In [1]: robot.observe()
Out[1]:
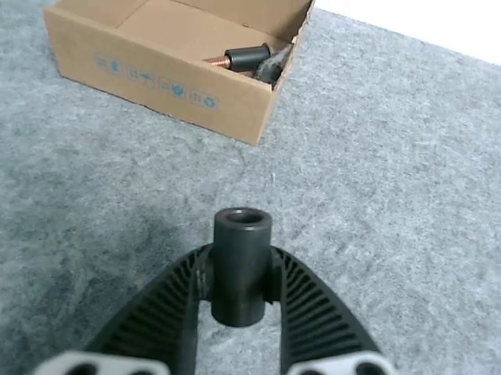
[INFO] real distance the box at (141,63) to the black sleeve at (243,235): 16.1 cm
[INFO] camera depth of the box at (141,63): 22.3 cm
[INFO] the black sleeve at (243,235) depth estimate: 11.1 cm
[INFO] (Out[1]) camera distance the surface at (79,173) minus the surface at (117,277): 3.2 cm
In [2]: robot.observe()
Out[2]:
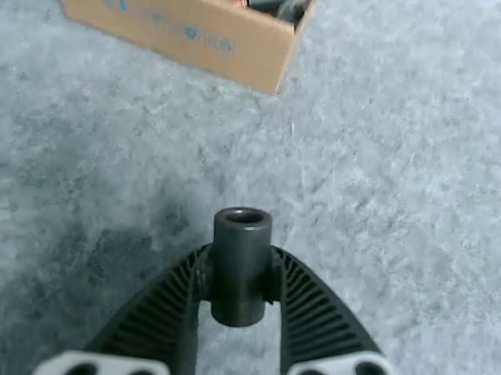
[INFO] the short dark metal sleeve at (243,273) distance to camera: 10.9 cm
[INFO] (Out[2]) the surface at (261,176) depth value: 20.2 cm
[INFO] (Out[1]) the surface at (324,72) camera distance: 32.4 cm
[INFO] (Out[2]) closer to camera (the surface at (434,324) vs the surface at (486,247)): The surface at (434,324)
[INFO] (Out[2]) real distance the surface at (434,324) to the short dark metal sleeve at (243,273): 12.1 cm
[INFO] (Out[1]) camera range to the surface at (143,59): 22.1 cm
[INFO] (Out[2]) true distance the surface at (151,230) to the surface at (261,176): 6.7 cm
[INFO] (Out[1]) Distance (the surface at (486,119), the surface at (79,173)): 34.2 cm
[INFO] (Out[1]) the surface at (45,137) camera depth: 22.2 cm
